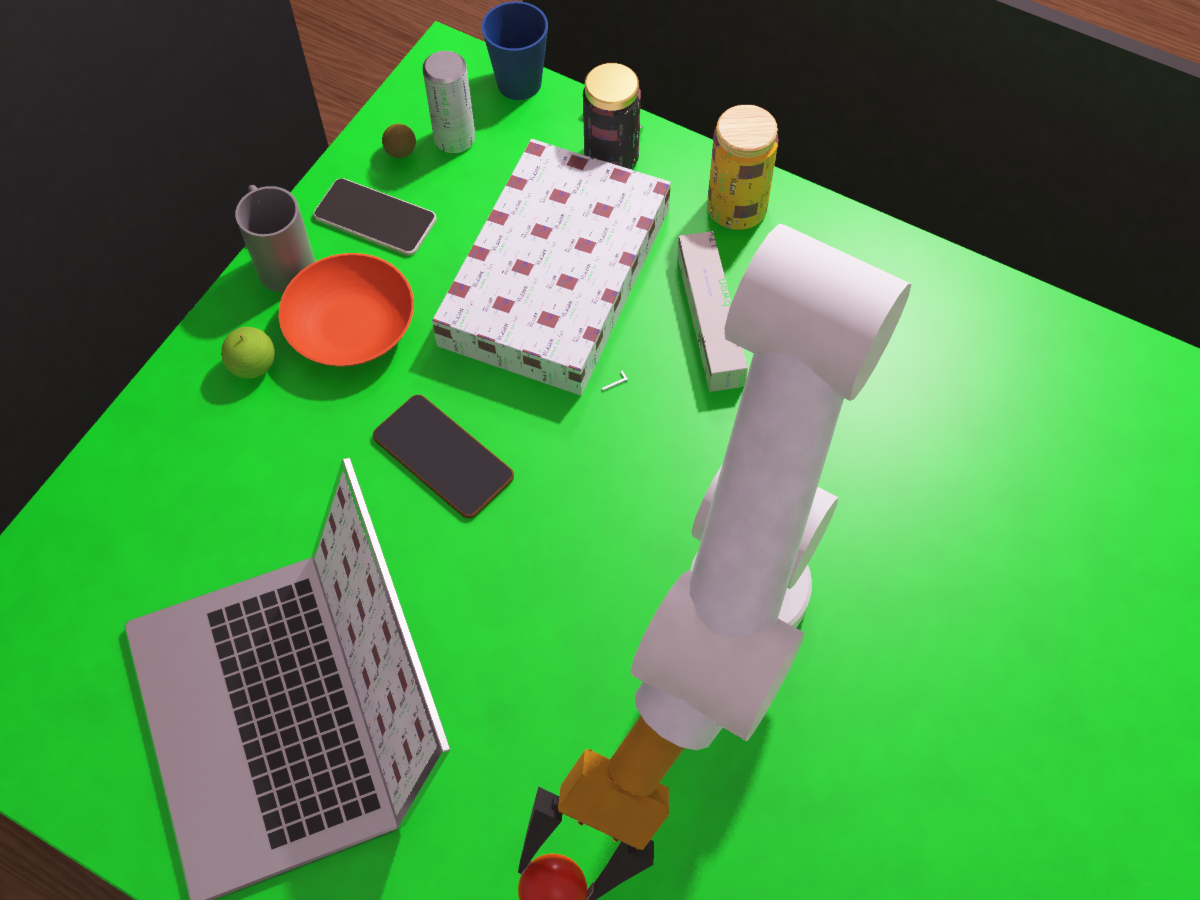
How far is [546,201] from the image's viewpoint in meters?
1.686

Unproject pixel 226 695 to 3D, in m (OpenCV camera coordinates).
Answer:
(-0.383, 0.252, 1.442)

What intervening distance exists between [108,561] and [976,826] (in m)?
0.949

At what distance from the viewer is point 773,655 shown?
3.553 ft

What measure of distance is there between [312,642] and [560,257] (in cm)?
52.7

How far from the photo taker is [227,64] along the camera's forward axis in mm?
1999

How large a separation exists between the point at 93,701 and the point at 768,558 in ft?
2.540

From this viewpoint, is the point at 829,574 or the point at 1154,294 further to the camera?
the point at 1154,294

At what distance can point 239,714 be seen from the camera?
143.2 cm

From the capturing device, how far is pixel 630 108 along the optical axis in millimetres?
1673

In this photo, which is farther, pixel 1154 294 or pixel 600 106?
pixel 1154 294

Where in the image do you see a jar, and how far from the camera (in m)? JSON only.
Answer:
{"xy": [742, 166], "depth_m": 1.621}

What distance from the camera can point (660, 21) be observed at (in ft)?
6.627

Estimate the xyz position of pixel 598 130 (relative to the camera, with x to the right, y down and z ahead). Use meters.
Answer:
(-0.002, -0.386, 1.698)

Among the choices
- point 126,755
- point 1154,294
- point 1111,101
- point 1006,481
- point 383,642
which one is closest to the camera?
point 383,642

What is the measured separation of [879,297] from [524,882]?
23.40 inches

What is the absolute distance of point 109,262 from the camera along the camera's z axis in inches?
77.14

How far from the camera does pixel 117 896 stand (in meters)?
1.997

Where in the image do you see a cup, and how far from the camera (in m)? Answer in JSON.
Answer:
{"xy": [514, 33], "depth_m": 1.814}
